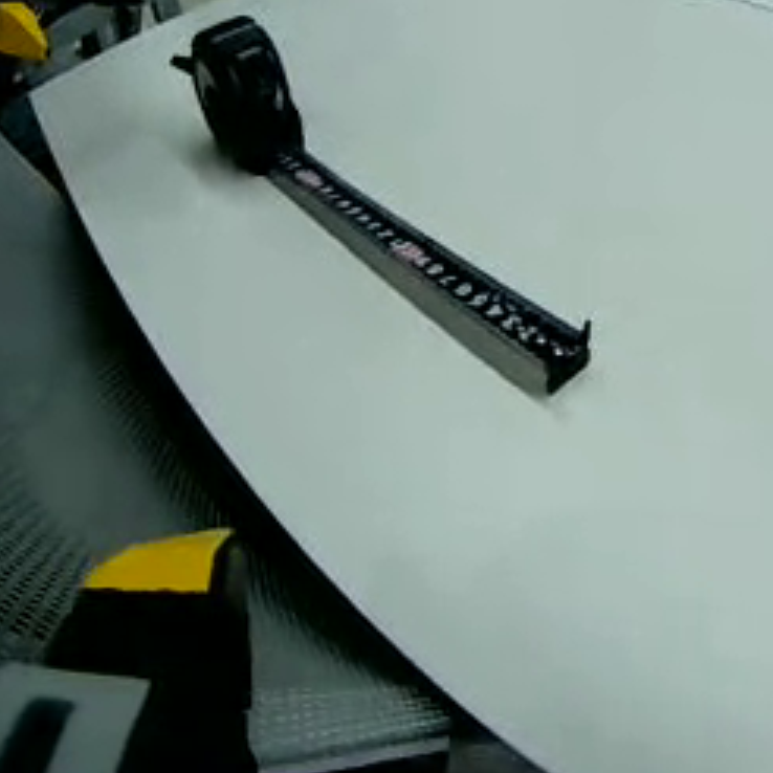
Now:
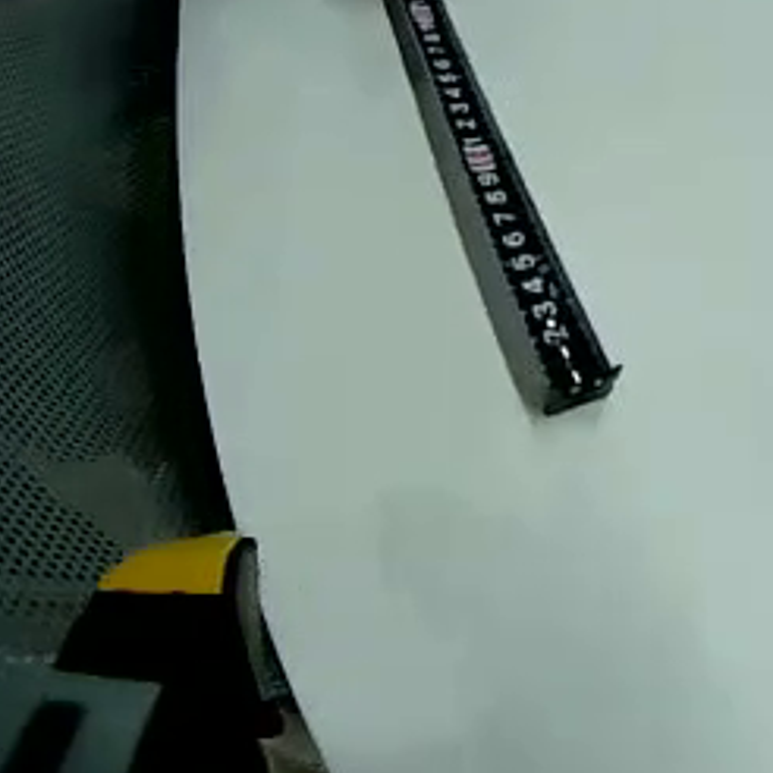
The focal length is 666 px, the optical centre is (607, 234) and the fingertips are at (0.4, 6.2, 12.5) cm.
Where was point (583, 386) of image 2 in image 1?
[565, 359]
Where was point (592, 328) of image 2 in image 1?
[554, 317]
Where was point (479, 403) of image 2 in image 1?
[485, 403]
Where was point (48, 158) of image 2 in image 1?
[31, 377]
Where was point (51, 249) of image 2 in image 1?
[71, 431]
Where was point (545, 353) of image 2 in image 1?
[526, 345]
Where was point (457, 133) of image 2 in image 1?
[380, 242]
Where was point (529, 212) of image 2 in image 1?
[465, 267]
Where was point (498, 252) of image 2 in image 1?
[458, 301]
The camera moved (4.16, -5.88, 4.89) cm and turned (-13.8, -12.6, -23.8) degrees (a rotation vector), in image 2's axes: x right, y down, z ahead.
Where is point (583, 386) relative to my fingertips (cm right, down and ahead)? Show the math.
Same point in image 1: (565, 359)
Lens distortion: small
With the camera's turn undone = (565, 359) rotated by (13.8, 12.6, 23.8) degrees = (695, 204)
Parallax in y = 204 - 386 = -182 px
Pixels from centre = 204 - 234 = -30 px
Depth = (focal length * move down - pixels from centre * move ahead) / parallax = (666 * (-5.88) - (-30) * 4.89) / (-182) = (-3916.08 - (-146.7)) / (-182) = -3769.38 / (-182) = 20.7 cm
Right of the camera = (x - centre x) * depth / focal length = (583 - 607) * 20.7 / 666 = -0.7 cm
Down from the camera = (y - centre y) * depth / focal length = (386 - 234) * 20.7 / 666 = 4.7 cm
From the fingertips = (right, down, depth) - fingertips = (-0.7, 4.7, 20.7) - (0.4, 6.2, 12.5) = (-1.1, -1.5, 8.2) cm
Is that point where the fingertips would close? no
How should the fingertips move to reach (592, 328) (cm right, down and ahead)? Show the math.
Same point in image 1: (554, 317)
Lens distortion: small
With the camera's turn undone = (554, 317) rotated by (13.8, 12.6, 23.8) degrees = (702, 162)
Parallax in y = 162 - 328 = -166 px
Pixels from centre = 162 - 234 = -72 px
Depth = (focal length * move down - pixels from centre * move ahead) / parallax = (666 * (-5.88) - (-72) * 4.89) / (-166) = (-3916.08 - (-352.08)) / (-166) = -3564 / (-166) = 21.5 cm
Right of the camera = (x - centre x) * depth / focal length = (592 - 607) * 21.5 / 666 = -0.5 cm
Down from the camera = (y - centre y) * depth / focal length = (328 - 234) * 21.5 / 666 = 3.0 cm
From the fingertips = (right, down, depth) - fingertips = (-0.5, 3.0, 21.5) - (0.4, 6.2, 12.5) = (-0.9, -3.2, 9.0) cm
Is that point where the fingertips would close? no
